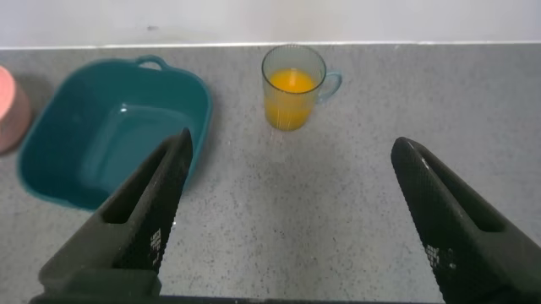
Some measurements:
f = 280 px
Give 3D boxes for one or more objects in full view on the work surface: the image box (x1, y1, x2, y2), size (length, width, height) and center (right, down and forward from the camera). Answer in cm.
- glass mug: [262, 45, 342, 131]; [12.1, 8.5, 10.5]; [4.9, -8.7, 41.1] cm
- teal plastic basin: [18, 56, 212, 209]; [23.4, 18.7, 8.0]; [-20.7, -2.8, 38.6] cm

